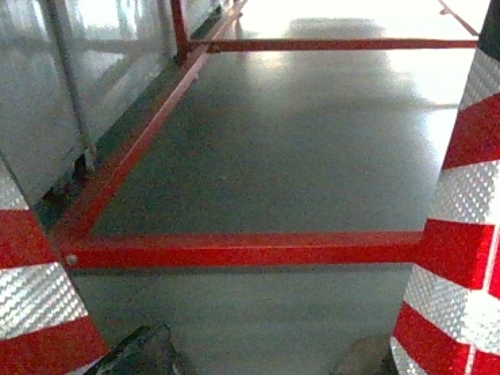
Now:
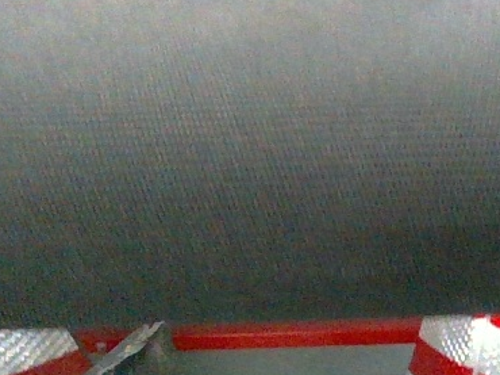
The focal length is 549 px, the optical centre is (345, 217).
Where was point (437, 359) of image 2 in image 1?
[449, 230]
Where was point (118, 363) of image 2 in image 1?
on the gripper
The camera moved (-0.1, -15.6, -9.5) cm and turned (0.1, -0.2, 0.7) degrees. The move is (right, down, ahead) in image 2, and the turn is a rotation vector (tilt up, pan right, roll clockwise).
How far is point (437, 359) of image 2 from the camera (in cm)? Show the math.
Same point in image 1: (449, 230)
Lens distortion: small
Corrected for the turn = (449, 230) rotated by (-0.1, 0.2, -0.7) degrees = (451, 230)
Parallax in y = 230 - 359 = -129 px
Pixels from centre = 230 - 217 = 13 px
Depth = (focal length * move down - pixels from centre * move ahead) / parallax = (549 * (-15.6) - 13 * (-9.5)) / (-129) = (-8564.4 - (-123.5)) / (-129) = -8440.9 / (-129) = 65.4 cm
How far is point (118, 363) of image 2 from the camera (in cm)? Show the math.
Same point in image 1: it moves with the camera, so can't triangulate
Depth ~ 8.3 cm
